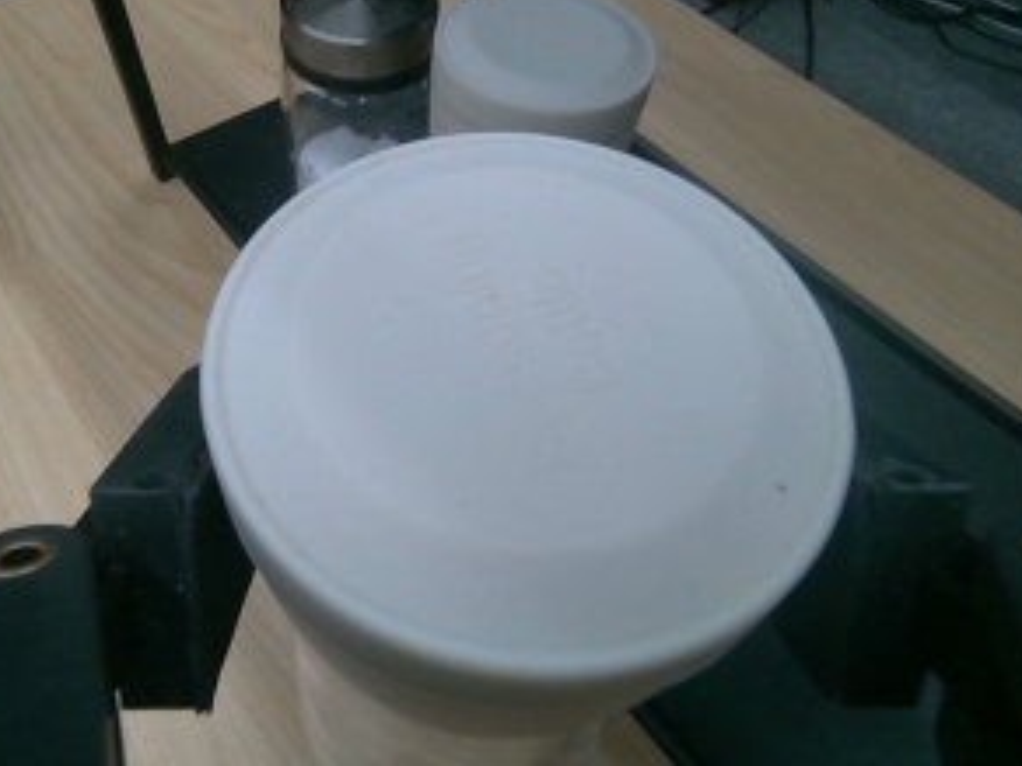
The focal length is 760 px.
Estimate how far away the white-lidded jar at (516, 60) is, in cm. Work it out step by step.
True size ≈ 5.4 cm
Endpoints: (435, 54), (655, 71)
Size in pixels = sqrt((655 - 435)^2 + (71 - 54)^2) = 221 px
Depth = focal length * true size / size in pixels = 760 * 5.4 / 221 = 18.6 cm
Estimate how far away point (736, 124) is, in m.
0.41
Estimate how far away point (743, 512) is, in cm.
6.3
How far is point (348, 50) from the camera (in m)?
0.24
